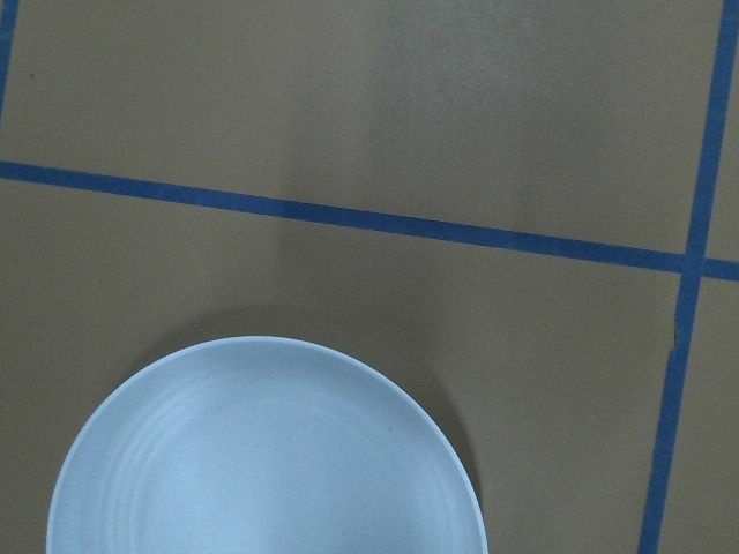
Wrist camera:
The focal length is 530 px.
Could you check if the point at (151, 39) is closer to the camera than 580 mm? (yes/no) yes
Estimate the camera's range to the point at (280, 376). 288 mm
Give me the depth of the point at (87, 72). 304 mm
i need the depth for the point at (717, 276) 278 mm
What's the as-the-crow-flies distance from the point at (717, 276) to the point at (151, 39)? 333 mm
Please tell me the depth of the point at (88, 257) as seen from the camera. 305 mm
How far away does the point at (491, 410) sit from the point where this was shot? 288 mm
